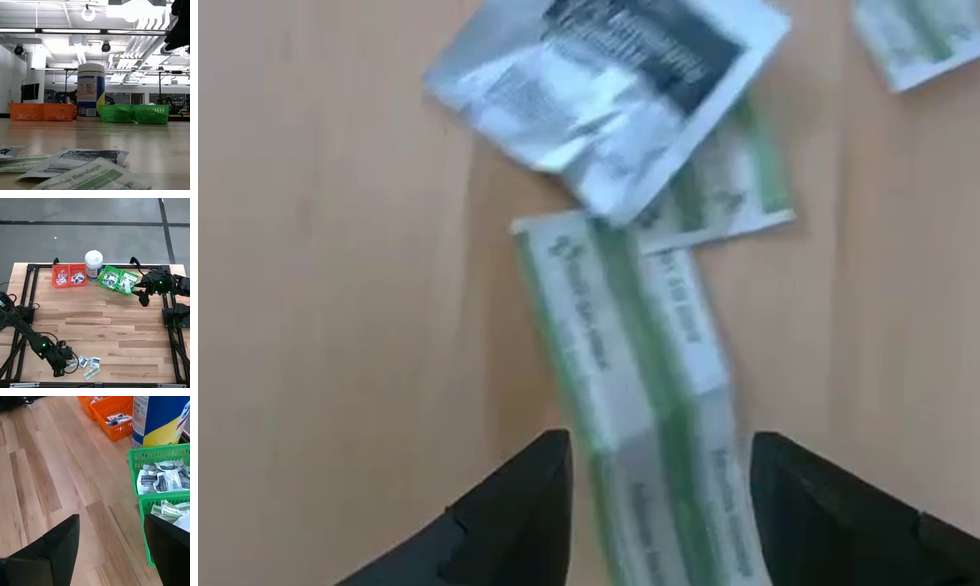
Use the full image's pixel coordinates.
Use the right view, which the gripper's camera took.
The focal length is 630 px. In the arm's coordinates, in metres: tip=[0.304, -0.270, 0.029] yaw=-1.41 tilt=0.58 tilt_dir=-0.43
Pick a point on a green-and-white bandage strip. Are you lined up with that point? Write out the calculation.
Green-and-white bandage strip: pixel (644, 421)
Where the gripper would land: (632, 461)
Error right in the image ~ 0.002 m
Error up in the image ~ 0.009 m
Image right, in the arm's axes = (cos(yaw), sin(yaw)) = (cos(-1.41), sin(-1.41)) = (0.160, -0.987)
Image up, in the arm's axes = (-sin(yaw), cos(yaw)) = (0.987, 0.160)
Move = error right * image right + error up * image up = 0.002 * (0.160, -0.987) + 0.009 * (0.987, 0.160) = (0.009, -0.001) m
Goal = tip + move = (0.304, -0.270) + (0.009, -0.001) = (0.313, -0.271) m
Length of the move = sqrt(0.009**2 + (-0.001)**2) = 0.009 m
Lined up (within 0.02 m)? 0.009 < 0.02, so yes
